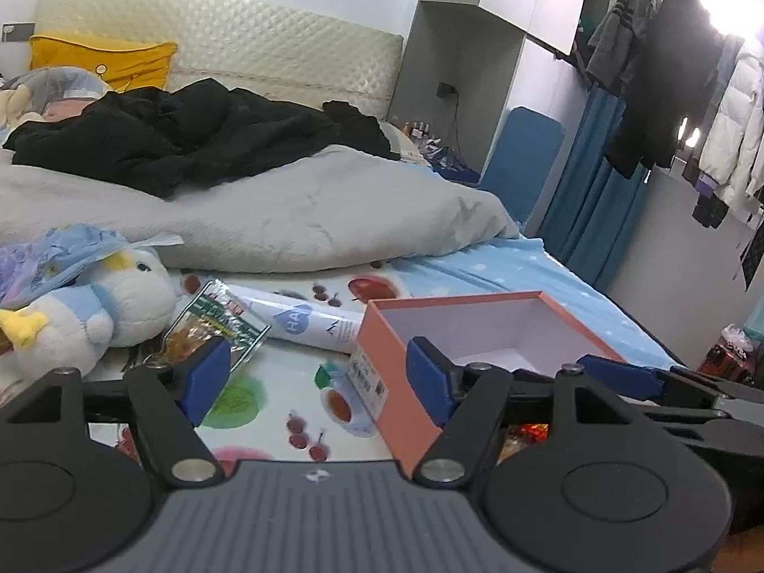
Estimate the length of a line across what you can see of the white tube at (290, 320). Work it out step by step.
Actual size: about 5.6 cm
Edges: (286, 340), (295, 299)
Size in the image = sqrt((295 - 286)^2 + (340 - 299)^2) = 42 px
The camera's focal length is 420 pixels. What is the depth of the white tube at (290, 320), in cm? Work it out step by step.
Distance from the camera = focal length * actual size / size in the image = 420 * 5.6 / 42 = 56.0 cm
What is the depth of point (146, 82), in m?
1.567
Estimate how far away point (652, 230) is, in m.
1.918
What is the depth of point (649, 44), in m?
1.091
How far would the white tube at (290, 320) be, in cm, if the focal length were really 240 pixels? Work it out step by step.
Distance from the camera = focal length * actual size / size in the image = 240 * 5.6 / 42 = 32.0 cm
